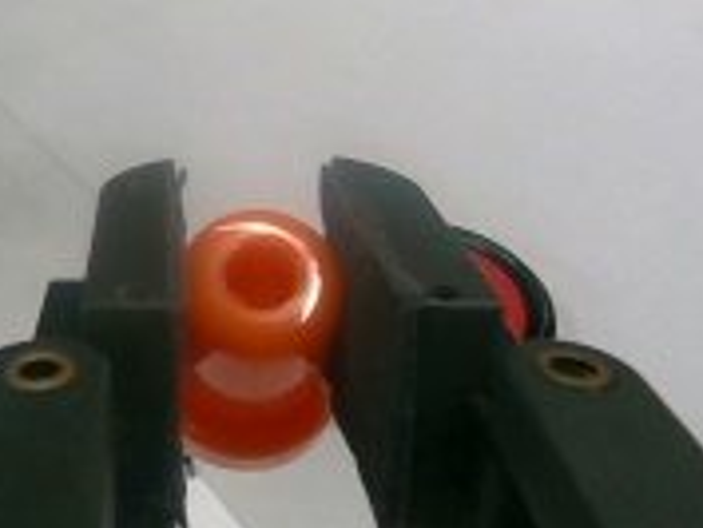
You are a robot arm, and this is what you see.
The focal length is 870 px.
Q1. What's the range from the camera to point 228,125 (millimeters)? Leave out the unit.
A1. 330

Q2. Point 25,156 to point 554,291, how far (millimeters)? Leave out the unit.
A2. 197

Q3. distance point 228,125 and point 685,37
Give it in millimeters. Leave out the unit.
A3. 183

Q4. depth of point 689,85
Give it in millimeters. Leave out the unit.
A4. 338

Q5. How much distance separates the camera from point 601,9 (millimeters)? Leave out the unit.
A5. 383

